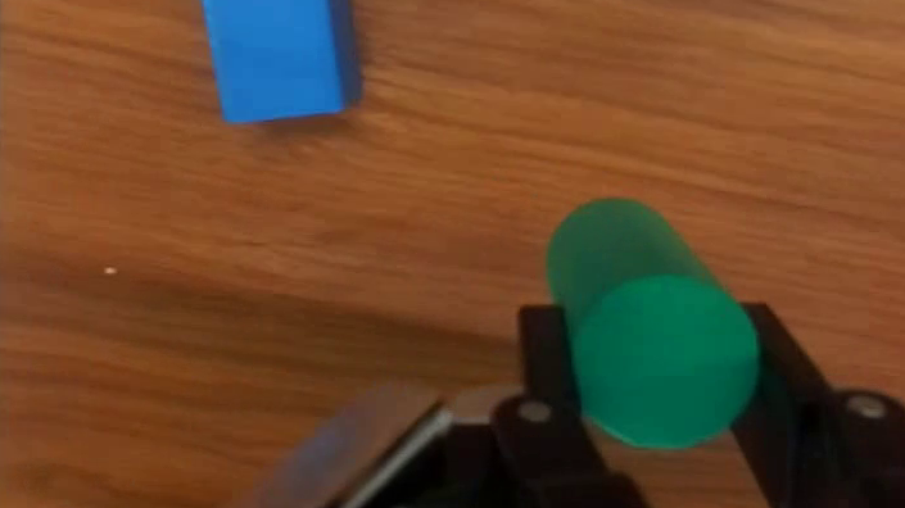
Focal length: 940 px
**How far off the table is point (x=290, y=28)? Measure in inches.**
1.1

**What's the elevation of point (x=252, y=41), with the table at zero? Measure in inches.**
1.1

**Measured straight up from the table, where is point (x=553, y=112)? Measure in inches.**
0.0

